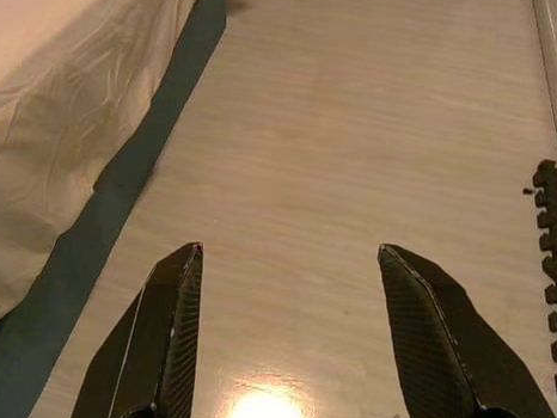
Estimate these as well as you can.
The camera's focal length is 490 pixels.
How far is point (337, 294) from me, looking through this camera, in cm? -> 87.9 cm.
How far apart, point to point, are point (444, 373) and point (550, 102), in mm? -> I'd say 1276 mm.
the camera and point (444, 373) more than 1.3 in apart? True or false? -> True.
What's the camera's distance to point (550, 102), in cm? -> Approximately 116.6 cm.
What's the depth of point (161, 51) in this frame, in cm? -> Roughly 89.0 cm.
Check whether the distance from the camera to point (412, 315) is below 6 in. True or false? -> True.
